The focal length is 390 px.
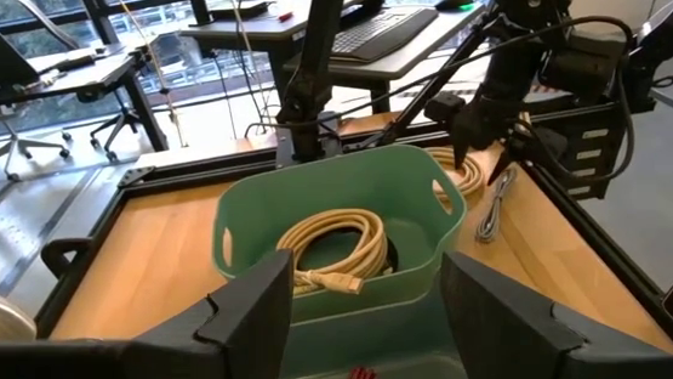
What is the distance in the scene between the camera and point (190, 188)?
0.760 m

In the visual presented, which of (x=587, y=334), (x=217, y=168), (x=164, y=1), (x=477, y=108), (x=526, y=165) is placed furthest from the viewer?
(x=164, y=1)

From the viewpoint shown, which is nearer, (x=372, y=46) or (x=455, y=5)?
(x=372, y=46)

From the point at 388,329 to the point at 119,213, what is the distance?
0.571 meters

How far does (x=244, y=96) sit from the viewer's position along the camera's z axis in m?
3.365

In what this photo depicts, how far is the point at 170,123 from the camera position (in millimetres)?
2936

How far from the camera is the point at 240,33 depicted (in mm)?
1138

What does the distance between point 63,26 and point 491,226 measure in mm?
3847

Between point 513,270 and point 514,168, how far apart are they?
0.222 meters

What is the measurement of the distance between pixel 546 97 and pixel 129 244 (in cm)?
84.2

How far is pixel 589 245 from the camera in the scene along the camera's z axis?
1.699 feet

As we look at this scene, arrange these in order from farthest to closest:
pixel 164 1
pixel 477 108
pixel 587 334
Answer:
pixel 164 1 → pixel 477 108 → pixel 587 334

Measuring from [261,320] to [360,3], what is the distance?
144.2 cm

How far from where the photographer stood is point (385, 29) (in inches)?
45.32

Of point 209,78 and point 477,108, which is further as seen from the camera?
point 209,78

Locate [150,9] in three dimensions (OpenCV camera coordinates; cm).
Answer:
(-152.6, -147.7, 320.1)

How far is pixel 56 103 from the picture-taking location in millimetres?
3328

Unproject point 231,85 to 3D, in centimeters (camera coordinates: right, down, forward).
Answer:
(-91.6, -89.5, 339.4)

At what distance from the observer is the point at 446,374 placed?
39.6cm

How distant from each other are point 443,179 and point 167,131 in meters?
2.765

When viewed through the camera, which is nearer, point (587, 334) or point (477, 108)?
point (587, 334)

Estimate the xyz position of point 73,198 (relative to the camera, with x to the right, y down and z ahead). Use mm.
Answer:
(-1813, 63, 2645)

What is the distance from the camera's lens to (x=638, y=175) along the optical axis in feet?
6.628
